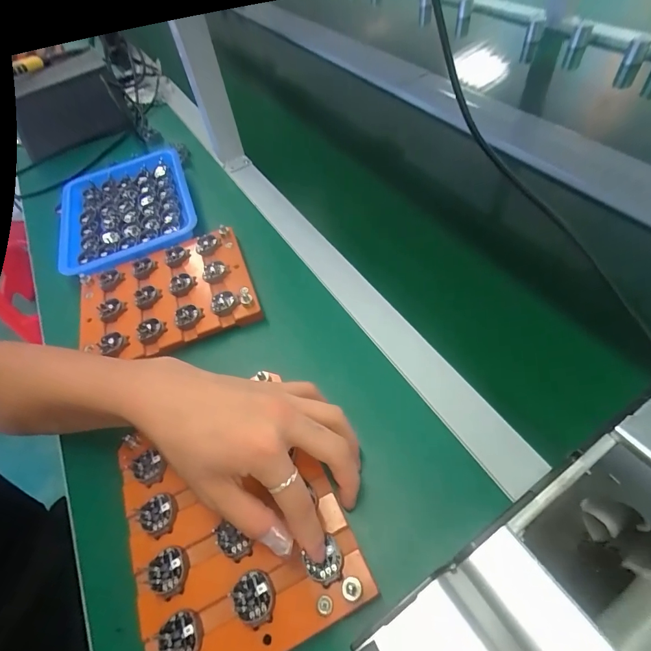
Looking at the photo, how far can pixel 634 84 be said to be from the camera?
2.178ft

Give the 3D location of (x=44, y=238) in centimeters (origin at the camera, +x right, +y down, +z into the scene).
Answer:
(-46.9, -14.5, 63.3)

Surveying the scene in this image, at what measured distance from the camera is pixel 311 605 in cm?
24.6

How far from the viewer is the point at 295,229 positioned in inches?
20.53

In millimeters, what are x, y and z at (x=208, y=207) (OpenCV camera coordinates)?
(-181, -183, 589)

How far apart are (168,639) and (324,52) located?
3.181 ft

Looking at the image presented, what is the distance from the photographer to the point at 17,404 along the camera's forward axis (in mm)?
305

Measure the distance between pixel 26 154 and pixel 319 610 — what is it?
0.842m

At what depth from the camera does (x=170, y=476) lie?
0.306 metres

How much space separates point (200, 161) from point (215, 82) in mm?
126

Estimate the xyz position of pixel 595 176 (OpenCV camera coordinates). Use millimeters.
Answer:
(332, -184, 474)

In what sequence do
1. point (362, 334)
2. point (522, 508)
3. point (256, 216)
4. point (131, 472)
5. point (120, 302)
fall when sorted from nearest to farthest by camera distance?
point (522, 508) → point (131, 472) → point (362, 334) → point (120, 302) → point (256, 216)

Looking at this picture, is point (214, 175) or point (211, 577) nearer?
point (211, 577)

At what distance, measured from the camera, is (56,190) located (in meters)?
0.602

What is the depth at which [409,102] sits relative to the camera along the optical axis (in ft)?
2.353

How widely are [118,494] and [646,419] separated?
1.196 ft

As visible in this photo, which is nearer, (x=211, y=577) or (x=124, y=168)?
(x=211, y=577)

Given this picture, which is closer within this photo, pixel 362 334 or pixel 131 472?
pixel 131 472

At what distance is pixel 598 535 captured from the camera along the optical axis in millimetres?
221

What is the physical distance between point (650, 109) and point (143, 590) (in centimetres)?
95.7

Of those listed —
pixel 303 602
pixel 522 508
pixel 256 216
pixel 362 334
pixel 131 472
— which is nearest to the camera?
pixel 522 508

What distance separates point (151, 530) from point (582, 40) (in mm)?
973

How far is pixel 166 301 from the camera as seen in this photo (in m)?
0.420
